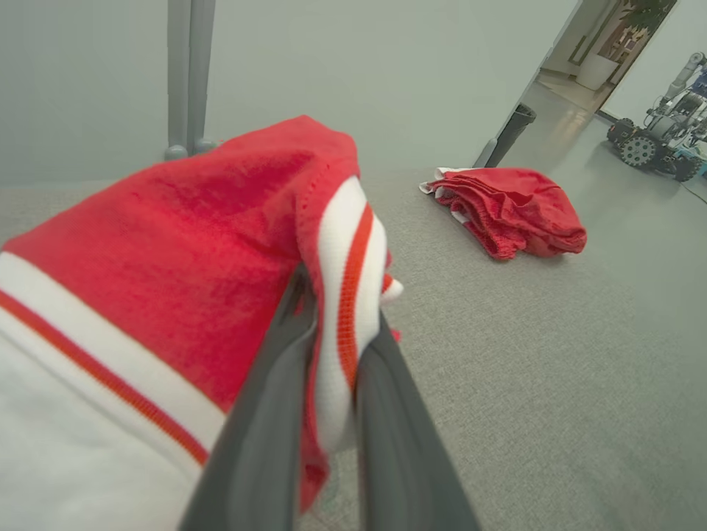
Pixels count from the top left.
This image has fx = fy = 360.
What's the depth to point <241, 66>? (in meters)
0.557 meters.
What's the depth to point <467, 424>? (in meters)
0.237 meters.
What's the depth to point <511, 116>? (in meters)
1.119 meters.
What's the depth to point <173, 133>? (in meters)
0.556 meters.
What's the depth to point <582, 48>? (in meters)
3.903 meters.
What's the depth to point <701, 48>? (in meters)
2.842 meters.
